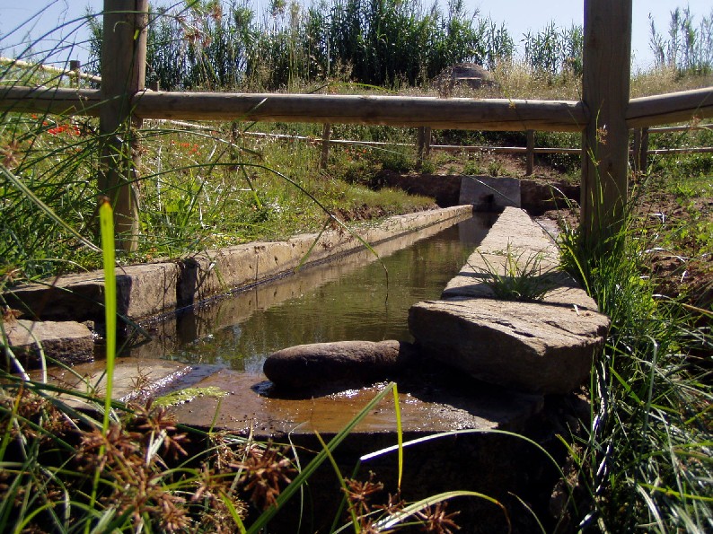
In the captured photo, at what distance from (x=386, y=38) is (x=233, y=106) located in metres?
17.9

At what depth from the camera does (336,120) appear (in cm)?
361

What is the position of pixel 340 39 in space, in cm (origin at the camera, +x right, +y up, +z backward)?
(-44, 632, -2067)

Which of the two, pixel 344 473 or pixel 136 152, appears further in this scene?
pixel 136 152

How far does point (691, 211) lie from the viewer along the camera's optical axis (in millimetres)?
4270

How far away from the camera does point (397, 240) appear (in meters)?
7.23

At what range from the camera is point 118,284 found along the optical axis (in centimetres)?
294

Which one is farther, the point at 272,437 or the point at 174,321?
the point at 174,321

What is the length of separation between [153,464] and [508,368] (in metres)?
1.32

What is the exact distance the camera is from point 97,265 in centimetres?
320

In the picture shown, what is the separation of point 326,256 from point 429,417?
3732mm

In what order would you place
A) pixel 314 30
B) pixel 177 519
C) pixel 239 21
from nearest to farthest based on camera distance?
pixel 177 519, pixel 239 21, pixel 314 30

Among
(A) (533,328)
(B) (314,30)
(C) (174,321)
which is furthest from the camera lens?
(B) (314,30)

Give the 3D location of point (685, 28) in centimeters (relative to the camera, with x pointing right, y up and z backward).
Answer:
(892, 648, -2014)

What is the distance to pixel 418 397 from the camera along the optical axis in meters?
2.15

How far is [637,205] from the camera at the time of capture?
3.55 metres

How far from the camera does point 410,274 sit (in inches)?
191

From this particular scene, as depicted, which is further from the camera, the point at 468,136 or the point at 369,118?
the point at 468,136

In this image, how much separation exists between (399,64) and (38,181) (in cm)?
1903

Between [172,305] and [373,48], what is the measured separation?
1797 centimetres

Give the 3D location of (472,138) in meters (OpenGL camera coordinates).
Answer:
(2.61, 2.88, -16.67)

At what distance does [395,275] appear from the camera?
15.5ft

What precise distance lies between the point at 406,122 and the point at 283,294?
3.92 ft
